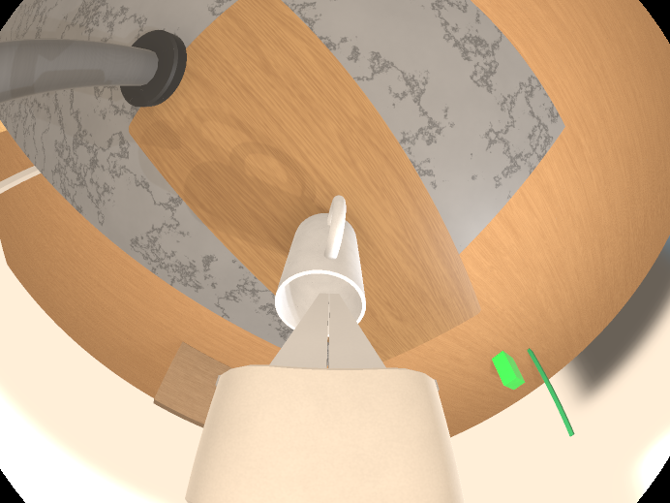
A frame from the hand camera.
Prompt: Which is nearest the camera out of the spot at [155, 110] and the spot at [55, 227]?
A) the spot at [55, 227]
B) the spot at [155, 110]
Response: B) the spot at [155, 110]

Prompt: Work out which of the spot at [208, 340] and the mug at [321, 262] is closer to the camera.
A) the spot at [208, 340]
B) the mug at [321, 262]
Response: B) the mug at [321, 262]

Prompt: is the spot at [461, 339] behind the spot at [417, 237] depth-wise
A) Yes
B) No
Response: A) Yes

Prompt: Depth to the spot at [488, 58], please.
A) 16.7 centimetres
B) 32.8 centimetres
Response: A) 16.7 centimetres

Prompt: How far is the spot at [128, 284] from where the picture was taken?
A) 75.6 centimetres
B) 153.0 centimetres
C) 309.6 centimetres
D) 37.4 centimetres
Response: B) 153.0 centimetres

